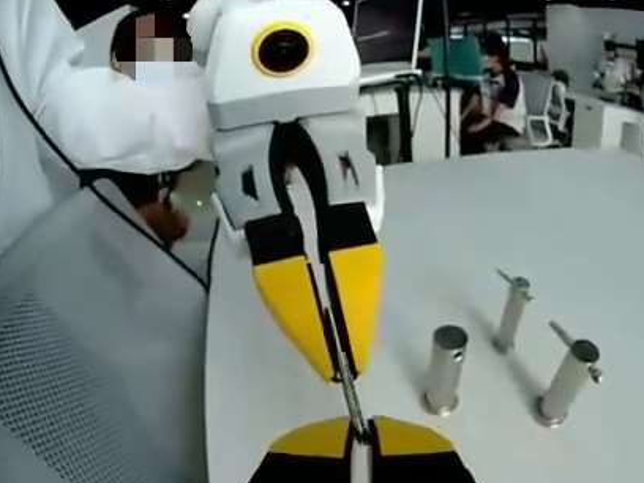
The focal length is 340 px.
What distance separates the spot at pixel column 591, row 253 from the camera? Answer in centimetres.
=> approximately 30 centimetres
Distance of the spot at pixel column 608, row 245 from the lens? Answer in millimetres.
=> approximately 308 millimetres
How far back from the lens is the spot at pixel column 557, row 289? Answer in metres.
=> approximately 0.26 metres
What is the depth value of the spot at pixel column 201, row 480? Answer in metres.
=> approximately 0.18 metres
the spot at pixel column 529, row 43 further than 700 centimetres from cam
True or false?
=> false
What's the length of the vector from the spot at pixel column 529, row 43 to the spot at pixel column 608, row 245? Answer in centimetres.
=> approximately 528 centimetres
